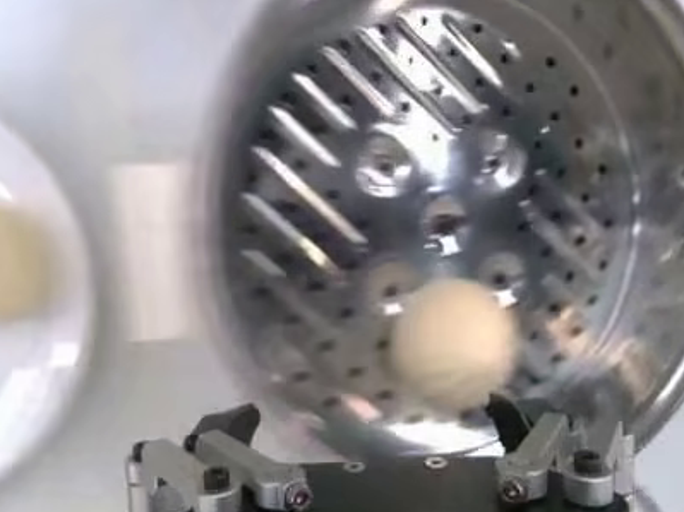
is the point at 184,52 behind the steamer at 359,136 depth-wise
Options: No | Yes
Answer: Yes
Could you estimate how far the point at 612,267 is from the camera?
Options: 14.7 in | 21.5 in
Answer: 14.7 in
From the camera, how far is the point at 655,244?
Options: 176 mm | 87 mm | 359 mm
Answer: 359 mm
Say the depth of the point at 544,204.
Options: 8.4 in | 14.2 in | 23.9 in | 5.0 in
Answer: 14.2 in
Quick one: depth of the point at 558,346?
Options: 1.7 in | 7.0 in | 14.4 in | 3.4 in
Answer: 14.4 in
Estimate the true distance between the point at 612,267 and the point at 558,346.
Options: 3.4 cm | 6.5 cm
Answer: 6.5 cm
